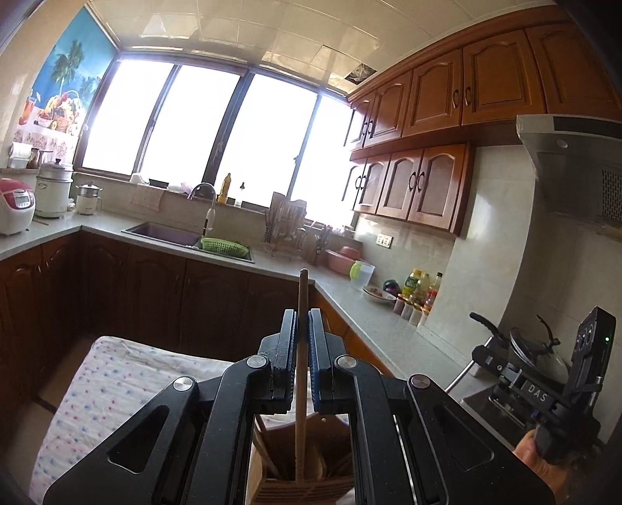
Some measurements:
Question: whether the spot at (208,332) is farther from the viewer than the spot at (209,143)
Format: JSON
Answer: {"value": false}

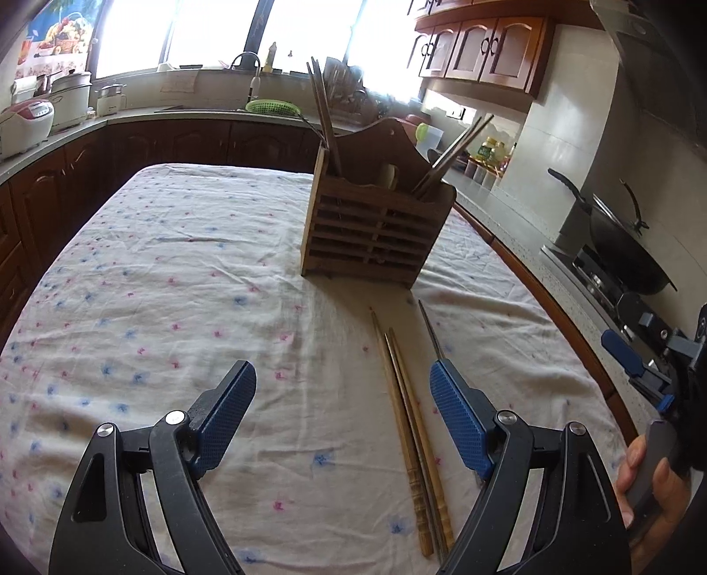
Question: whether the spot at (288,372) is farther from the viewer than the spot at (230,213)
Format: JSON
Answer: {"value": false}

